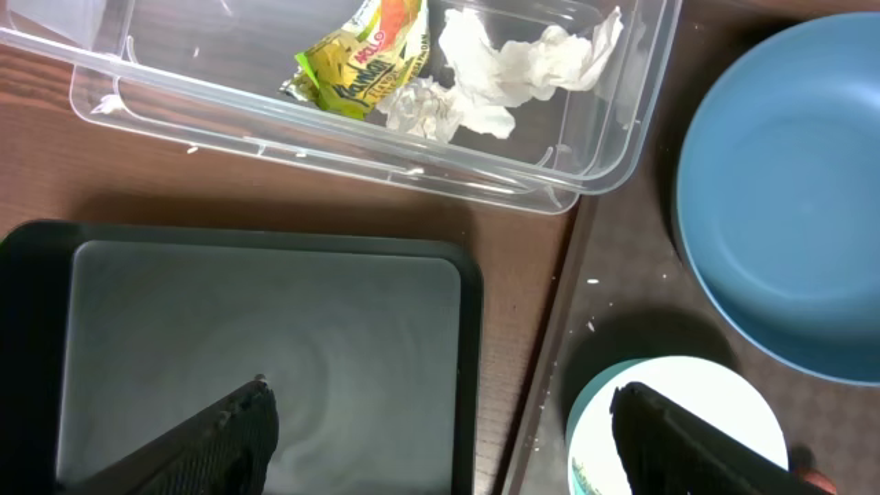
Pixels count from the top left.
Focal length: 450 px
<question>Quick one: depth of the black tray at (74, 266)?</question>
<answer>28.3 cm.</answer>
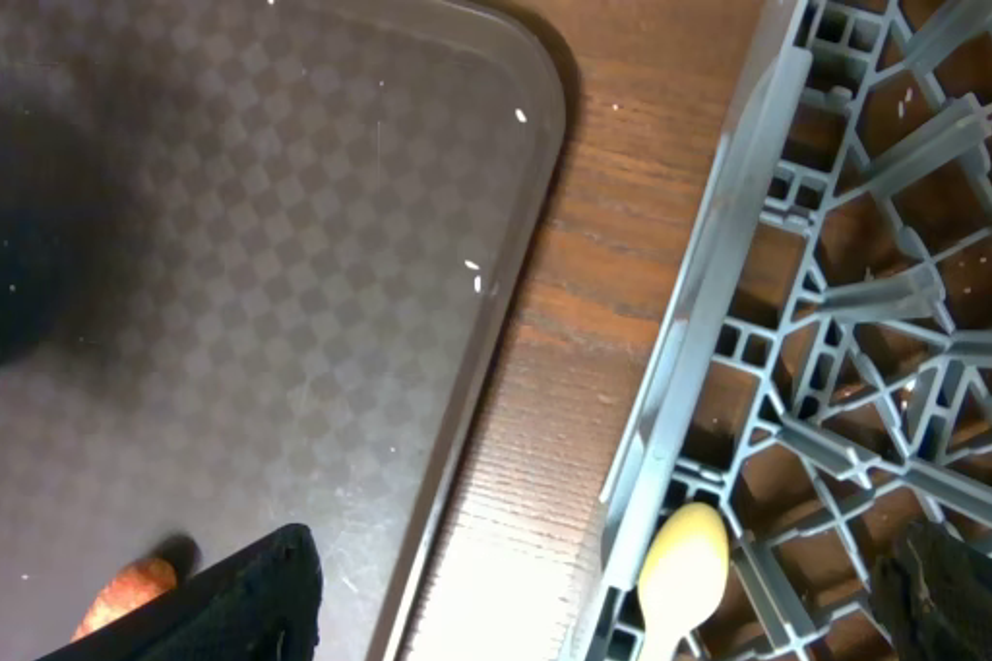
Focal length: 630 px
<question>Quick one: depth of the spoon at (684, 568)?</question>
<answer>24.2 cm.</answer>
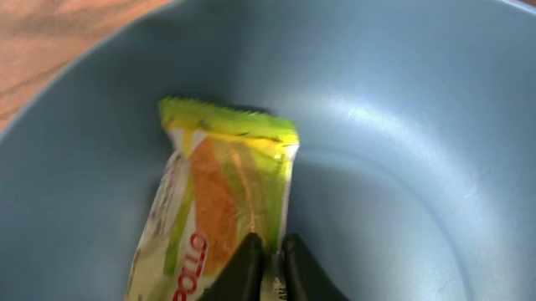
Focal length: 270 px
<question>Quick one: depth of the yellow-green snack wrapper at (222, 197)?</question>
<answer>10.1 cm.</answer>
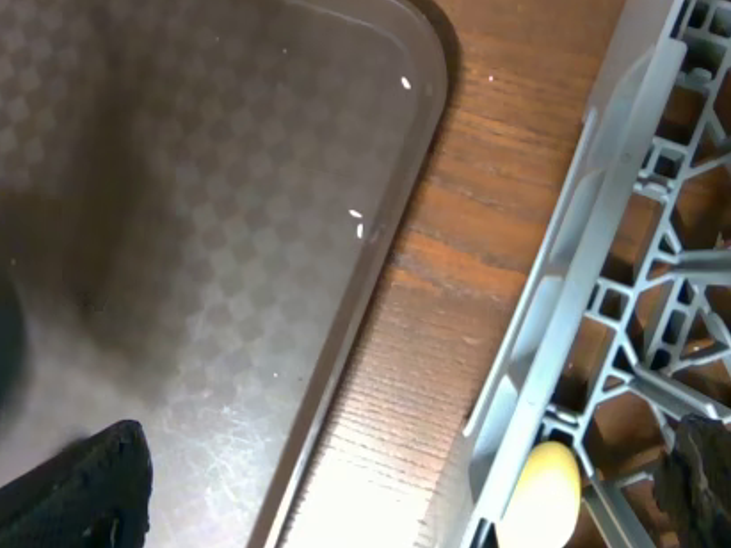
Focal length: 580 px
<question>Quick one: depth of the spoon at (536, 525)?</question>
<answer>24.0 cm.</answer>
